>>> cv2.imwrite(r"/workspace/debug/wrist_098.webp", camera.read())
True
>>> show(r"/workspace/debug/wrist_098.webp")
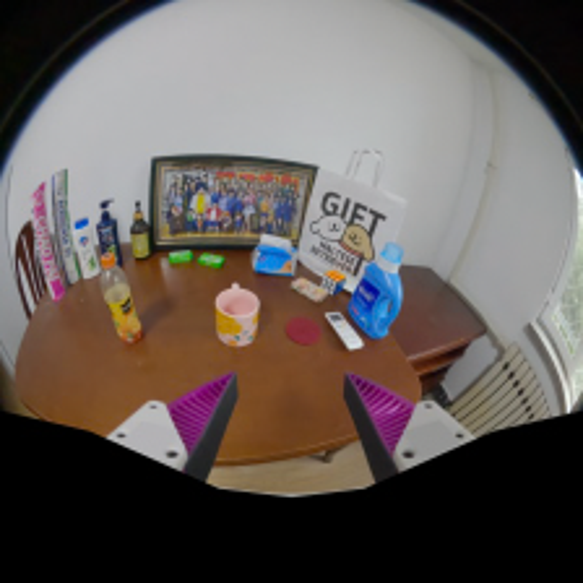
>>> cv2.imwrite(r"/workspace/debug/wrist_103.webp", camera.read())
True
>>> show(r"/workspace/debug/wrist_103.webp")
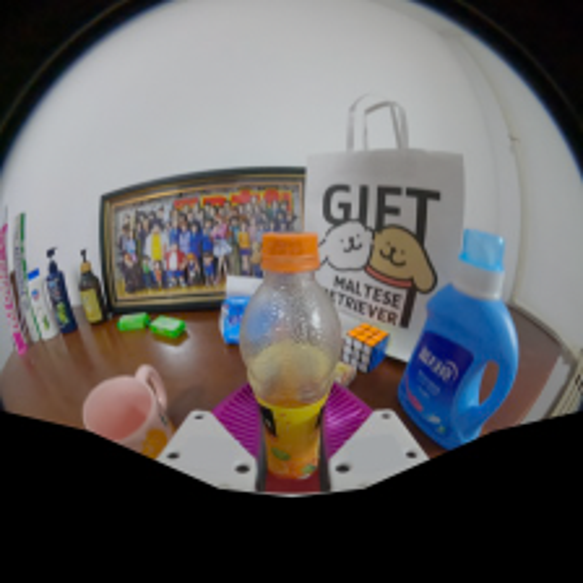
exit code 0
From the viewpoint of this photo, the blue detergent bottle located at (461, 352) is 17cm away.
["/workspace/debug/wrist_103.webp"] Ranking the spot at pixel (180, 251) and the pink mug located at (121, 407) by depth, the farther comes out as the spot at pixel (180, 251).
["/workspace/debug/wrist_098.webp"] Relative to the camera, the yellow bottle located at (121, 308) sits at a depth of 36cm.
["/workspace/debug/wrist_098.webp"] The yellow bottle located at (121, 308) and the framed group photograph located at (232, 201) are 55cm apart.
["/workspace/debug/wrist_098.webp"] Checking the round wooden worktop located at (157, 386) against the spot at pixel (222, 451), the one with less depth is the spot at pixel (222, 451).
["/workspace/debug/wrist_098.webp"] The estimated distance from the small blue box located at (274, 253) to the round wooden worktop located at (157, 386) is 52cm.
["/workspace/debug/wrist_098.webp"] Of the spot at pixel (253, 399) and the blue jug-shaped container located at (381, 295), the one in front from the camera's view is the spot at pixel (253, 399).
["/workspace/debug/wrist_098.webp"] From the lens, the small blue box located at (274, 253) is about 73cm away.
